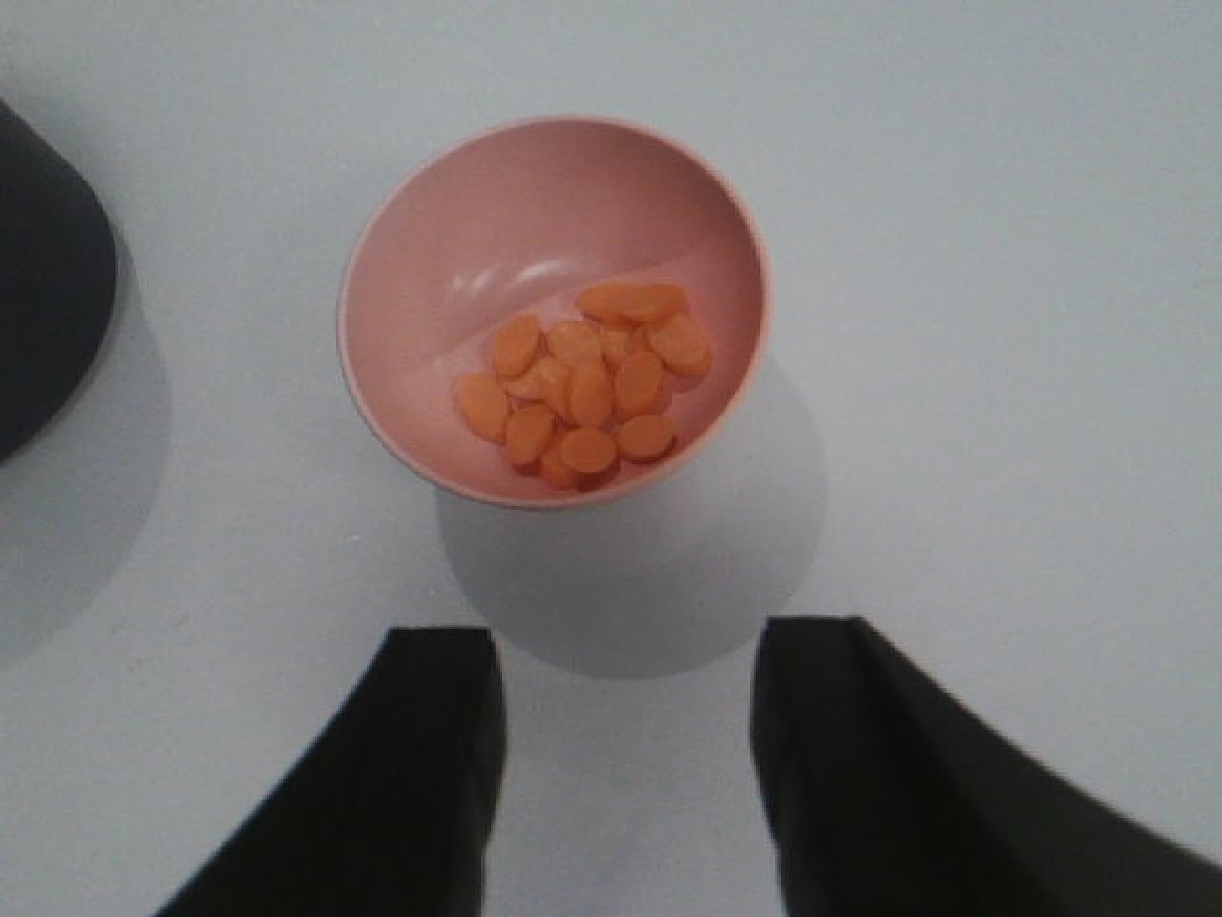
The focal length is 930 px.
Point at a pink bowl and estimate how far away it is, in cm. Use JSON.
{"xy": [545, 209], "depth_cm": 33.4}
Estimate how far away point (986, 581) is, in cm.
30.7
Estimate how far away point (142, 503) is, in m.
0.351
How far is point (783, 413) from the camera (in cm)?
33.4
